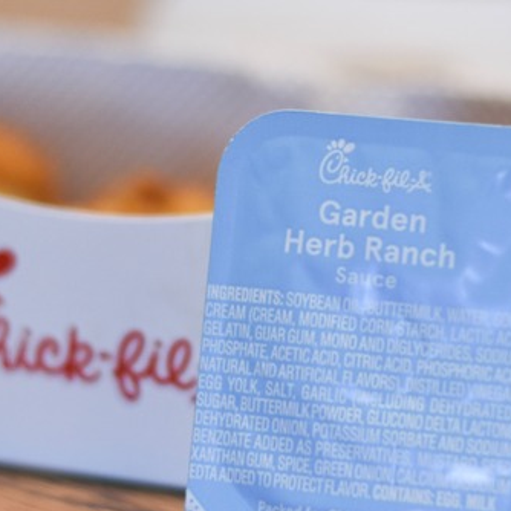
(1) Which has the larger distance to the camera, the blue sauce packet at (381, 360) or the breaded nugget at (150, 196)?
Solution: the breaded nugget
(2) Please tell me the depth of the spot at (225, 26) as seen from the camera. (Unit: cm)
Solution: 57.1 cm
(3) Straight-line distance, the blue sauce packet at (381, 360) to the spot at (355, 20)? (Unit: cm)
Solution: 24.7 cm
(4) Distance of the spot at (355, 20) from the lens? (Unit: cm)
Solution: 57.1 cm
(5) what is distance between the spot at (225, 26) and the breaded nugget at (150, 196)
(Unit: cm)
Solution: 13.6 cm
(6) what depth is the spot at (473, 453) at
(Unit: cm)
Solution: 33.4 cm
